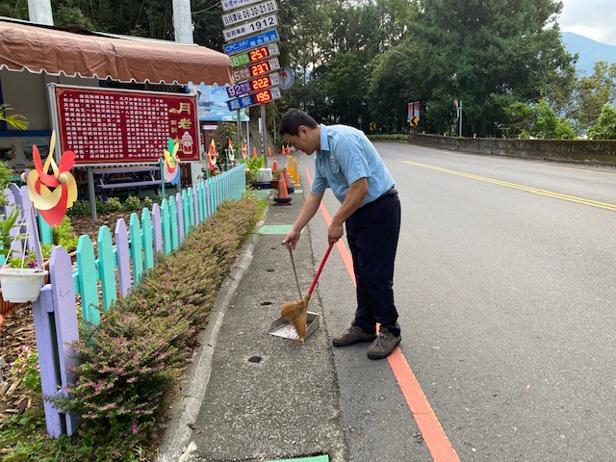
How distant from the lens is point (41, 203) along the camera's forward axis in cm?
248

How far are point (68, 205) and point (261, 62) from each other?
34.0ft

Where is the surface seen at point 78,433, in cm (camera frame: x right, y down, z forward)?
(-112, 99, 229)

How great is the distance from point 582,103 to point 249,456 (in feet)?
150

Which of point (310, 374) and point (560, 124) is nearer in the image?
point (310, 374)

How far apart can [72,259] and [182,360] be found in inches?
73.4

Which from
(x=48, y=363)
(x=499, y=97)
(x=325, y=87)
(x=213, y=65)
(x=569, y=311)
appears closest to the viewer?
(x=48, y=363)

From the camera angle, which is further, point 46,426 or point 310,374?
point 310,374

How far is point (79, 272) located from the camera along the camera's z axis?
8.25 ft

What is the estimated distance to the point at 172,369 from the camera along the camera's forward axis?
2549mm

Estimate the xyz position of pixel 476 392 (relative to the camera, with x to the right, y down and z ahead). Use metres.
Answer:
(1.02, 0.97, 2.82)

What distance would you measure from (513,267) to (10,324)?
4.84 meters

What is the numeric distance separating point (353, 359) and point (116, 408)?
163 cm

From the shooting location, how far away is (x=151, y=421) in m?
2.33

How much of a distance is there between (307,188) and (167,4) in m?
11.5

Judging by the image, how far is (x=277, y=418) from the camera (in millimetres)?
2602

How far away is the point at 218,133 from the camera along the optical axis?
14609 mm

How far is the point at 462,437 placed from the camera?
241 centimetres

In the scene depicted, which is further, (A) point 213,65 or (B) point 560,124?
(B) point 560,124

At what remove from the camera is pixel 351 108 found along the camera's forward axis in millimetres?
65188

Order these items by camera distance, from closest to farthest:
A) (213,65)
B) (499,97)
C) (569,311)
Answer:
(569,311) → (213,65) → (499,97)

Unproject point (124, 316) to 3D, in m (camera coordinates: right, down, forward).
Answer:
(-1.08, 0.50, 2.75)

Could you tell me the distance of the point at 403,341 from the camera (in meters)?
3.54
